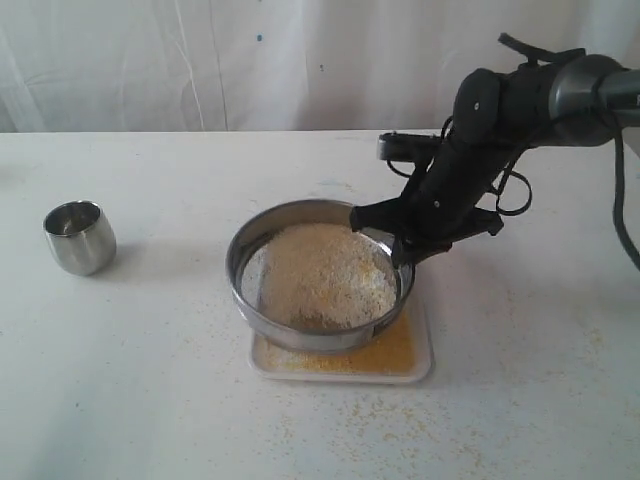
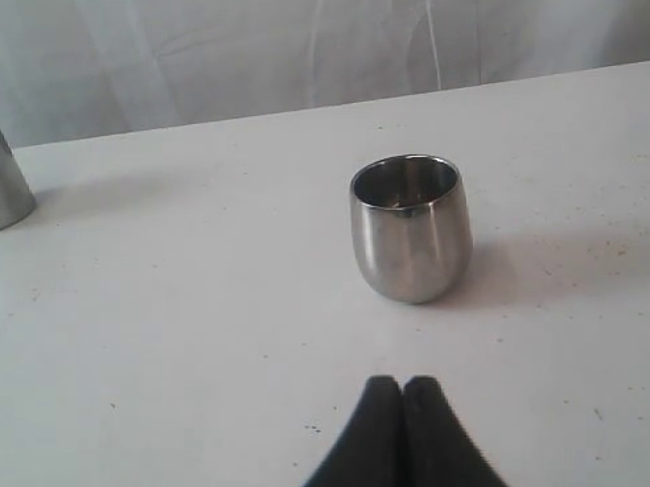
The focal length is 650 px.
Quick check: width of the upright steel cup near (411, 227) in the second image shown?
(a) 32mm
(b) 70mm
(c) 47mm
(b) 70mm

